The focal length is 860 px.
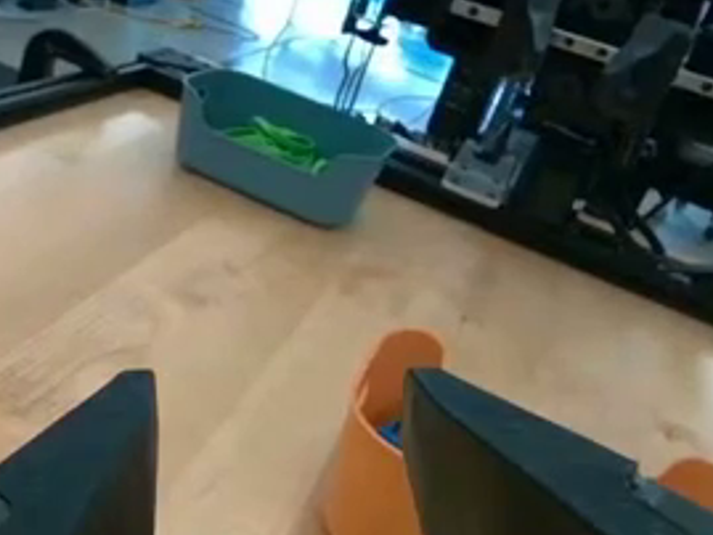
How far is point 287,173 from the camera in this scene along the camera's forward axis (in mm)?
596

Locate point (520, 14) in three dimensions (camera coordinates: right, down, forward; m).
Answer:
(0.096, -0.152, 0.543)

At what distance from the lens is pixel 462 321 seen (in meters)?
0.557

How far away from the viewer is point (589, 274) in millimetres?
727

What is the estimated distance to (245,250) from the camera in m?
0.533

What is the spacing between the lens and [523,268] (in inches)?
26.94

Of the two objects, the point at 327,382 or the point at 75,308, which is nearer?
the point at 75,308

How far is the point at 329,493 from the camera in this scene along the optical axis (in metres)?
0.327

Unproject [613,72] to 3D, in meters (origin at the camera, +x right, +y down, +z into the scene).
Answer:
(0.140, -0.109, 0.514)

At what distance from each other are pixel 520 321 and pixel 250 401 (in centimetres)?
25.3

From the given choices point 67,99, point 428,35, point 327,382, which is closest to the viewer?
point 327,382

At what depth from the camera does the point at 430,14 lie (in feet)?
1.992

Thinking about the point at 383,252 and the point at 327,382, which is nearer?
the point at 327,382

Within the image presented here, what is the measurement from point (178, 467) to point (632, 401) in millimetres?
312

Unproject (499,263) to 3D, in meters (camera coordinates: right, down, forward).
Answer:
(0.104, -0.003, 0.677)

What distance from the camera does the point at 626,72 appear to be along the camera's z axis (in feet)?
1.698

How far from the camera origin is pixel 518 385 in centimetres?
50.7

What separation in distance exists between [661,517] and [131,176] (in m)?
0.536

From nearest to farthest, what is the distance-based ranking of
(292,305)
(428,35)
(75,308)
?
(75,308) → (292,305) → (428,35)

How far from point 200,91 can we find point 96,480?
609 millimetres

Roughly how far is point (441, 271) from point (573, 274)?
0.477 feet

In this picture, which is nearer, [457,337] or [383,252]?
[457,337]

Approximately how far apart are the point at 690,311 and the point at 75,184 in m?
0.484
